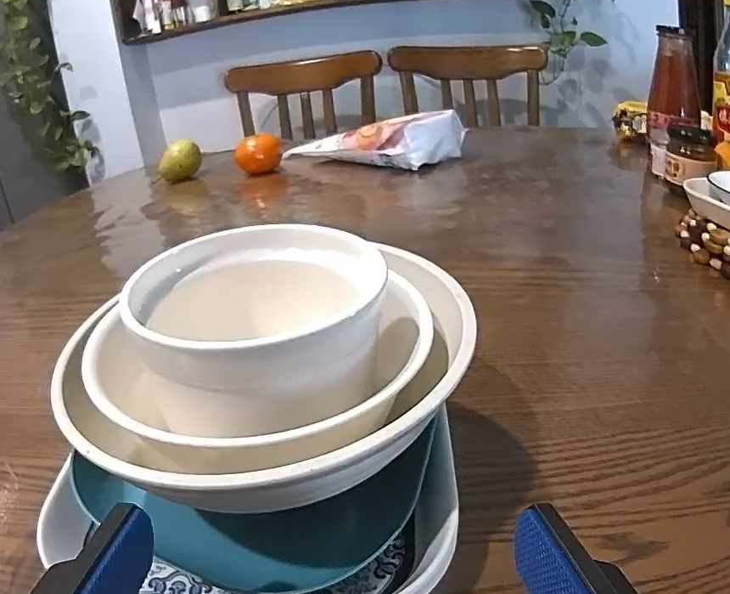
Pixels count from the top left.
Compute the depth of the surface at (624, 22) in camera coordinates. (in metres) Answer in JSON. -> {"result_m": 1.332}
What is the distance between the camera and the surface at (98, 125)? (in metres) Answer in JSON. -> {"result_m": 1.465}
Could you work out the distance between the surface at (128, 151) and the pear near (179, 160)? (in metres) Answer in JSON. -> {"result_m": 1.017}
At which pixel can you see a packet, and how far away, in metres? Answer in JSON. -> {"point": [391, 138], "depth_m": 0.564}
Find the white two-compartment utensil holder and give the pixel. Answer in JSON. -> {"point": null}
